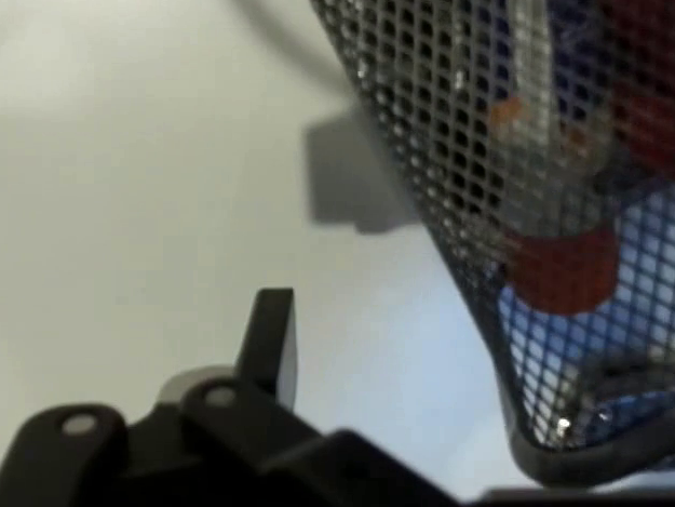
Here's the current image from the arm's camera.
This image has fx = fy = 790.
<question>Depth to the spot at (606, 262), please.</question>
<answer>Looks like 16.0 cm.</answer>
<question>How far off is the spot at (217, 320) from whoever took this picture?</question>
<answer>Its depth is about 23.7 cm.</answer>
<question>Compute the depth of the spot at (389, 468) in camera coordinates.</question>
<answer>Its depth is about 9.3 cm.</answer>
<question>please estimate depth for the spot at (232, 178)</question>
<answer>It's roughly 21.5 cm from the lens.</answer>
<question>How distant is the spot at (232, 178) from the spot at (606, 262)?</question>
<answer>Around 10.2 cm, point to point.</answer>
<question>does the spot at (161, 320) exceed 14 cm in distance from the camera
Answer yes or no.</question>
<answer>Yes.</answer>
